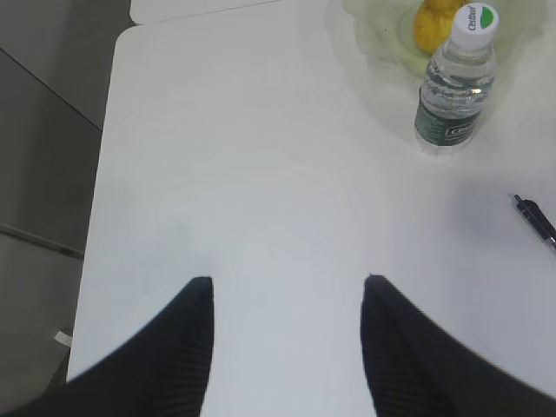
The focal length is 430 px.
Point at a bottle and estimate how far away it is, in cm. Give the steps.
Location: (454, 90)
Edges: (427, 66), (489, 90)
Size in the image = √((489 - 427)² + (90 - 66)²) = 66 px
Actual size ≈ 5.6 cm
Depth = focal length · actual size / size in the image = 430 · 5.6 / 66 = 36.5 cm
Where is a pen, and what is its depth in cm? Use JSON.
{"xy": [527, 208], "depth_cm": 42.5}
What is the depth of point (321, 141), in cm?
50.8
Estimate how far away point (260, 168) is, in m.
0.51
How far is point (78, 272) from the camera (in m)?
1.10
